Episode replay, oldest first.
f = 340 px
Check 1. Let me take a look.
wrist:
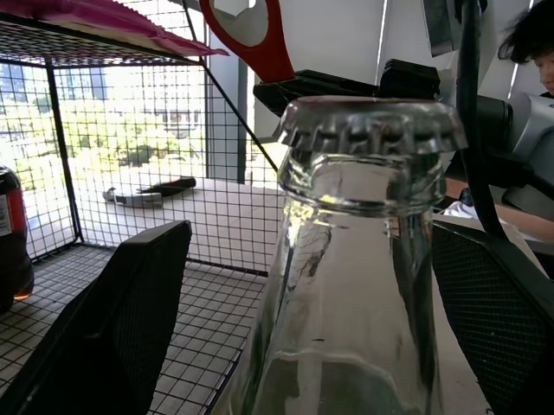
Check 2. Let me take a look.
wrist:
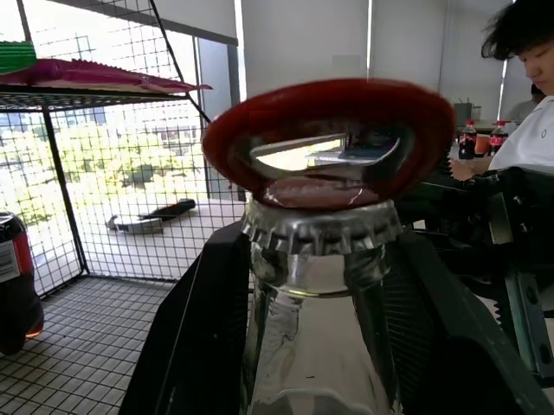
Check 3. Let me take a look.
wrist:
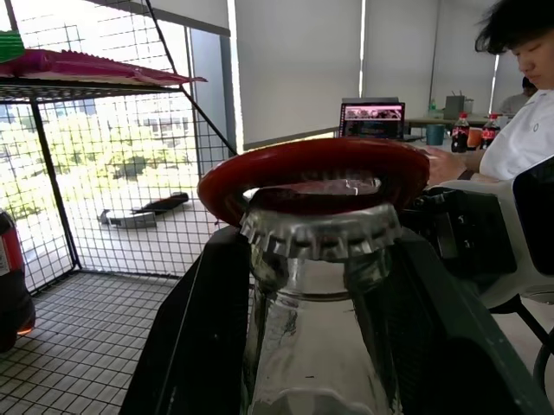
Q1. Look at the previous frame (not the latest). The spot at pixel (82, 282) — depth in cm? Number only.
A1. 41.1

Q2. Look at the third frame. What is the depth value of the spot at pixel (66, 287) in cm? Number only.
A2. 38.3

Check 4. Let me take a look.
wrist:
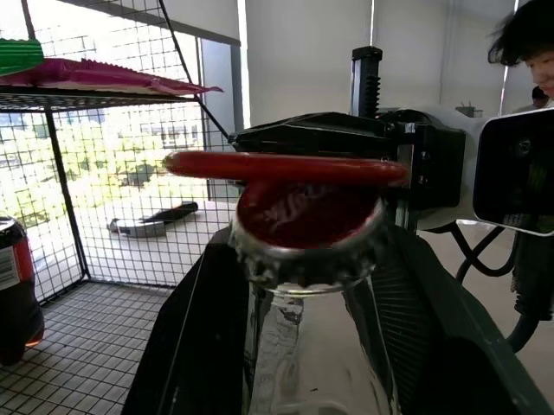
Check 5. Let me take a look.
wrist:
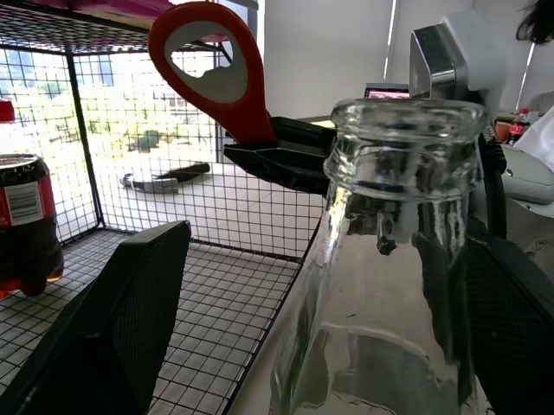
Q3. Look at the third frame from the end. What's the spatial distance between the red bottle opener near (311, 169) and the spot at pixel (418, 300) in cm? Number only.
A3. 3.3

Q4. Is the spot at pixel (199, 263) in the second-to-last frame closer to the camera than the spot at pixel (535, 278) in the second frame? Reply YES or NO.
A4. YES.

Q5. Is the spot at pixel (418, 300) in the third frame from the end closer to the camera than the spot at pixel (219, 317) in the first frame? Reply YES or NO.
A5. YES.

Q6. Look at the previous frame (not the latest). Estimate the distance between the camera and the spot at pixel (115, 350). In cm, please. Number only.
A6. 28.9

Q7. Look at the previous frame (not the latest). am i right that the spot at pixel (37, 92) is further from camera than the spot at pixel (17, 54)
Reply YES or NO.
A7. YES.

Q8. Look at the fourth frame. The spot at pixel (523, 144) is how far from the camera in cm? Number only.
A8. 12.2

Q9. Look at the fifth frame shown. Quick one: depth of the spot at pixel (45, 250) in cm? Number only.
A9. 27.9

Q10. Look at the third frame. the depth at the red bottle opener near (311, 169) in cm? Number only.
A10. 6.2

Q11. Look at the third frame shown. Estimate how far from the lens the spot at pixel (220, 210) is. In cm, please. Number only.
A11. 7.5

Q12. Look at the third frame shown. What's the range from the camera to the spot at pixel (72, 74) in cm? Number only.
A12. 17.7

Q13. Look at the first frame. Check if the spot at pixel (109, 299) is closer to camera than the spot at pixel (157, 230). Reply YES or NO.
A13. YES.

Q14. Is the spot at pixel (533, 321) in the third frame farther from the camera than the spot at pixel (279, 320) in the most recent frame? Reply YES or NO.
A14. NO.

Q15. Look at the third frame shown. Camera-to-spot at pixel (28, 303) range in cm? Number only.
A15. 28.6

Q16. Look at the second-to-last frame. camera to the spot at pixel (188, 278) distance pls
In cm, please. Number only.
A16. 6.9

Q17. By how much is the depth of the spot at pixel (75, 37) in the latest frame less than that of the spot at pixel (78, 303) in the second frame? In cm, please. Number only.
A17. 9.7

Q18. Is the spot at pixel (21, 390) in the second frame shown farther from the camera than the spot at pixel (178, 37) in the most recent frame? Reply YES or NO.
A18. YES.

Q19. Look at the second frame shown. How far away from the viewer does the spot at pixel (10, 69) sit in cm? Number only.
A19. 14.7

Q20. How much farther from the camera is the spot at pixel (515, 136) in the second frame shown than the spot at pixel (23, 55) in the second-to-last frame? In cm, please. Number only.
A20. 78.0

